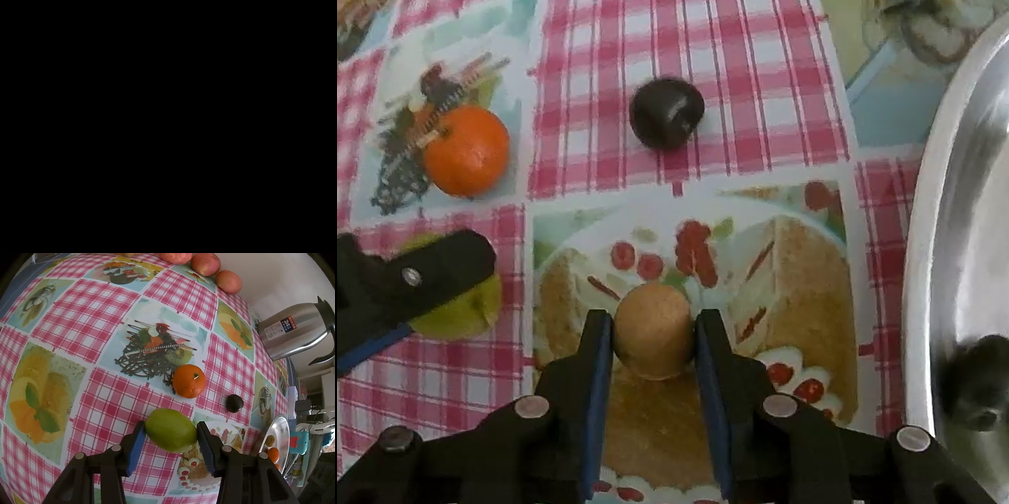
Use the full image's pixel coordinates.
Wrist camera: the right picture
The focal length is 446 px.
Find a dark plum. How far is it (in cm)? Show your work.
Pixel: (667, 112)
Endpoints: (645, 145), (683, 80)
Size in pixels = √((683 - 645)² + (145 - 80)²) = 75 px
Real size ≈ 2.6 cm
Distance from the camera = focal length × real size / size in pixels = 446 × 2.6 / 75 = 15.5 cm
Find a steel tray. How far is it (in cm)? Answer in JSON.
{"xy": [1006, 59], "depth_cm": 10.5}
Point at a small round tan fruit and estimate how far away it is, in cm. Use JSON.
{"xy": [652, 329], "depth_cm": 11.1}
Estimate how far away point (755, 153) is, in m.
0.152
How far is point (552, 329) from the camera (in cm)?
15.7
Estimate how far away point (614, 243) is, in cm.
15.8
